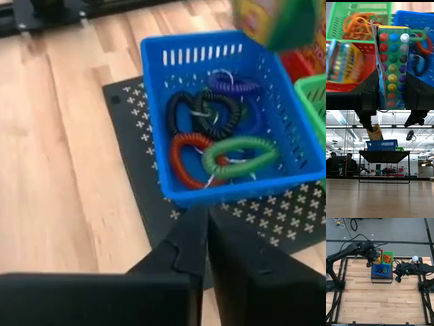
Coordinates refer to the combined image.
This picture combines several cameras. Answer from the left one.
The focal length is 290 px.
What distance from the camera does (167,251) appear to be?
0.225 ft

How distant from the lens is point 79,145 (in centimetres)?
43.5

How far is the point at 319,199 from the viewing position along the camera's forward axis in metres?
0.236

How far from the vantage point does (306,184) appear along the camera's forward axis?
0.244m

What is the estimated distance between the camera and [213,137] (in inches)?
9.62

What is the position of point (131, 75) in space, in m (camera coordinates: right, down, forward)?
(-0.052, -0.148, 0.501)

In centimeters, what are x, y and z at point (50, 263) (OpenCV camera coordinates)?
(-13.2, 11.8, 35.4)

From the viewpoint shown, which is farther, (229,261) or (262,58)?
(262,58)

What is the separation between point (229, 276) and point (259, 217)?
6.72 inches

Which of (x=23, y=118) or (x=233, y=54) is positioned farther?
(x=23, y=118)

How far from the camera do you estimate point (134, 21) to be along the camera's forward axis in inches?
22.56

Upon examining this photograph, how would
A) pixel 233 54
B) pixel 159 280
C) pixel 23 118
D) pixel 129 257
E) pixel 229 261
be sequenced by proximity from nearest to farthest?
pixel 159 280
pixel 229 261
pixel 233 54
pixel 129 257
pixel 23 118

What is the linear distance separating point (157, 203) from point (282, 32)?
0.509ft

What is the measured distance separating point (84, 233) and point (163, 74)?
218mm

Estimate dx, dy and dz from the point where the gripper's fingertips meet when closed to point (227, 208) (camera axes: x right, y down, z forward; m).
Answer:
(0.035, 0.017, 0.128)

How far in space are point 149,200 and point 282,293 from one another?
0.200 m

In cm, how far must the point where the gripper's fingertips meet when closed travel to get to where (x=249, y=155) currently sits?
14.6

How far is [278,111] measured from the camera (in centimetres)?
23.8

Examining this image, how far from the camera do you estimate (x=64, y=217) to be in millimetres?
382

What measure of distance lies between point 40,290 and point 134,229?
0.343m

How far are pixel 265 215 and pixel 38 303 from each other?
0.724ft

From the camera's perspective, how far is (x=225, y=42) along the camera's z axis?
0.862 feet

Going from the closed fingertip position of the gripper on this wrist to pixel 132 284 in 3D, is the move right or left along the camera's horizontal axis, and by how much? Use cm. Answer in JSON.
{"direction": "left", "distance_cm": 2.1}

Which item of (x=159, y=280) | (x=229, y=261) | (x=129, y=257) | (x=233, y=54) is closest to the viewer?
(x=159, y=280)

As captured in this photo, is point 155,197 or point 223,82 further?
point 223,82

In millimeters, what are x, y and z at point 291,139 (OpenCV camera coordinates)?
(100, -18, 221)

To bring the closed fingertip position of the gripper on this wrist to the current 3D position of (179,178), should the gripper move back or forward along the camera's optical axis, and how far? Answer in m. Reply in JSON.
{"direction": "forward", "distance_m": 0.134}
